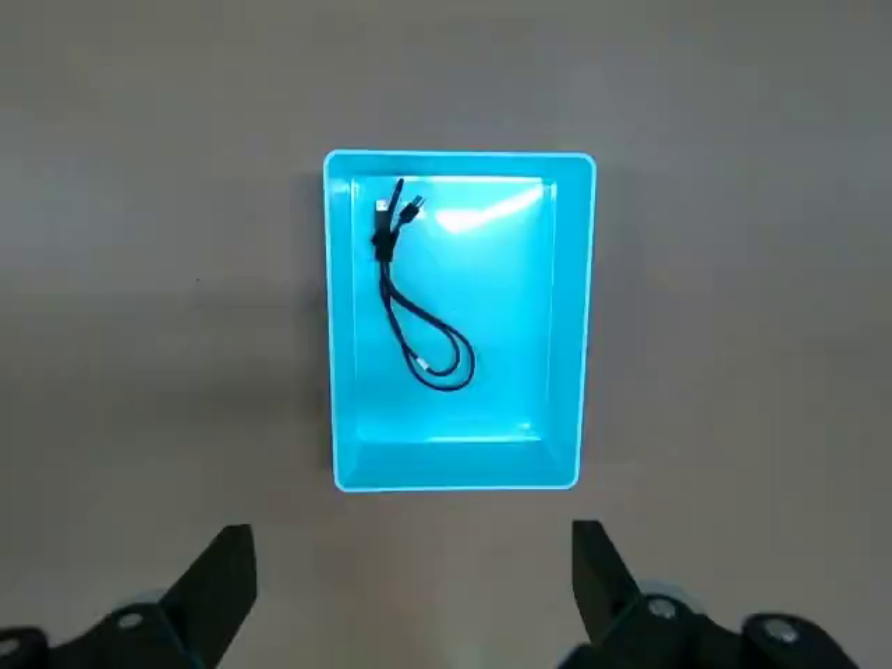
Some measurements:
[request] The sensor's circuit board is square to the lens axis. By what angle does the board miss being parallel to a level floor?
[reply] 11 degrees
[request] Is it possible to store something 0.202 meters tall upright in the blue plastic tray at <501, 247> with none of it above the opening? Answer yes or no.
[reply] no
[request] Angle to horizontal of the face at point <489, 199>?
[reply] 0 degrees
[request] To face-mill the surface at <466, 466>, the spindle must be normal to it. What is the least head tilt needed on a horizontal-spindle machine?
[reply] 5 degrees
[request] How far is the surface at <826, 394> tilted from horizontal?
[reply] 0 degrees
